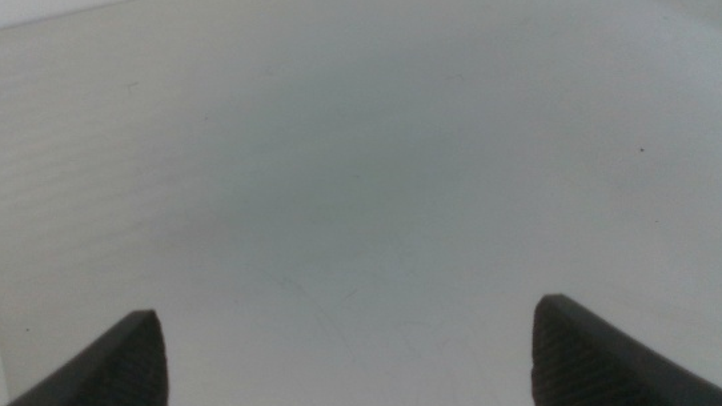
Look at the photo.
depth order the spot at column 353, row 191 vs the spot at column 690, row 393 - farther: spot at column 353, row 191
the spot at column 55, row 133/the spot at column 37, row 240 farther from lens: spot at column 55, row 133
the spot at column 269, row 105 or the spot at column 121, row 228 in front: spot at column 121, row 228
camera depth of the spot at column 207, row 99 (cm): 50.3
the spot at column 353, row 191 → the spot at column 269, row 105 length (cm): 11.6
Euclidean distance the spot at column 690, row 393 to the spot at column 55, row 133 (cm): 48.7
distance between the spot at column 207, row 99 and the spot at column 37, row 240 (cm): 17.5
